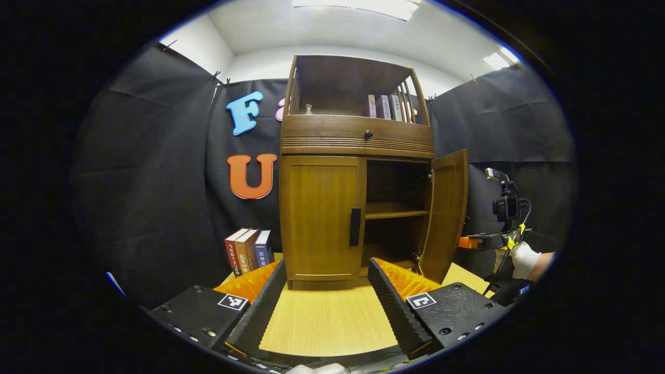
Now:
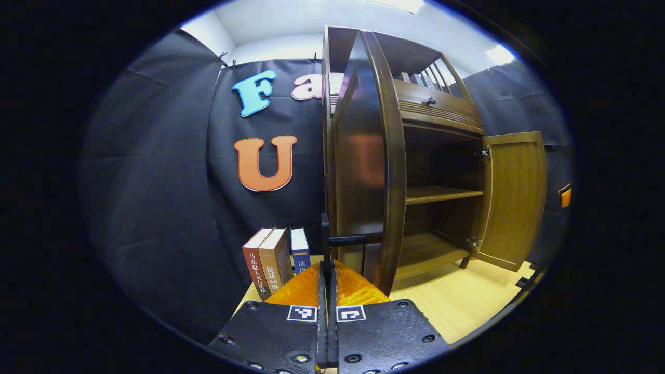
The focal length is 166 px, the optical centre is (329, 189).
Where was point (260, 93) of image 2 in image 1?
[248, 114]
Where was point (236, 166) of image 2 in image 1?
[228, 177]
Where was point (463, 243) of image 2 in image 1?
[412, 256]
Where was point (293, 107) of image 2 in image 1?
[275, 128]
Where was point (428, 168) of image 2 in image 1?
[390, 184]
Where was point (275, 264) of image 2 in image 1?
[245, 253]
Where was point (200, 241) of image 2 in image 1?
[197, 235]
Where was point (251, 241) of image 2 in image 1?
[232, 236]
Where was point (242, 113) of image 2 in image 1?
[233, 132]
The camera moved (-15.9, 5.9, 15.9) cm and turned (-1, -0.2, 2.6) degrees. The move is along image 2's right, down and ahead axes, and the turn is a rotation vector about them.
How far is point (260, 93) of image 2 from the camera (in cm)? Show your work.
In image 1: (248, 114)
Lens distortion: too large to triangulate
Depth by eye ≈ 71.7 cm
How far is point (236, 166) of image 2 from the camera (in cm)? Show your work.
In image 1: (228, 177)
Lens distortion: too large to triangulate
Depth by eye ≈ 72.9 cm
